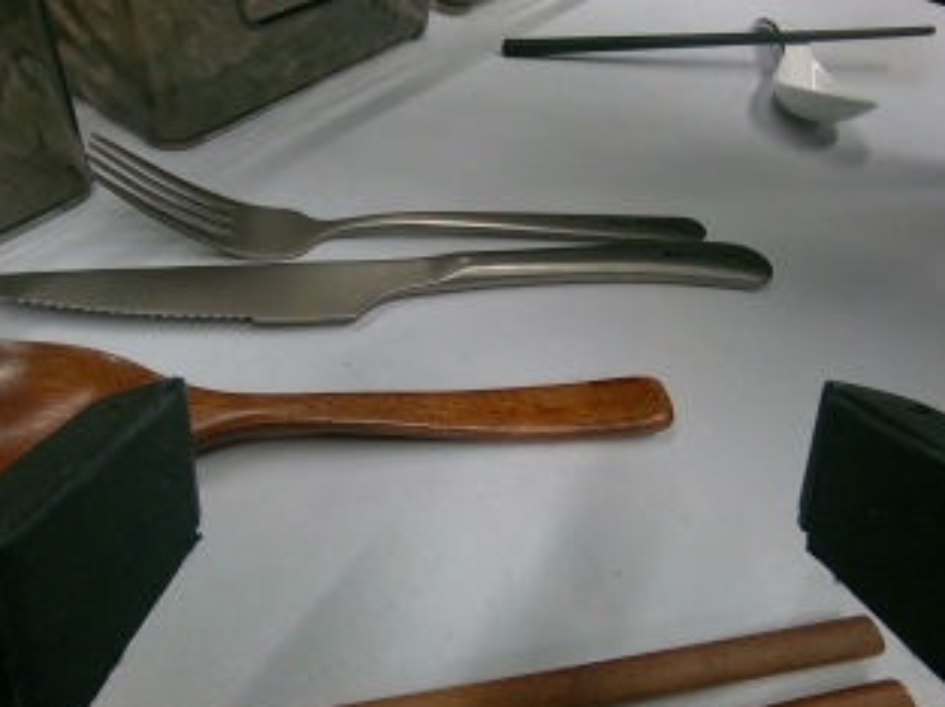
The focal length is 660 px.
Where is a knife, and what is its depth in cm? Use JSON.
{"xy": [291, 294], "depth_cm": 17.3}
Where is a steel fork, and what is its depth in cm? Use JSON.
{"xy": [246, 231], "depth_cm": 18.8}
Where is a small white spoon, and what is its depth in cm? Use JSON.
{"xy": [816, 98], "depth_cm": 28.1}
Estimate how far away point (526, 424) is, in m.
0.154
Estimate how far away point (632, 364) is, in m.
0.180
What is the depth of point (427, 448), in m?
0.152
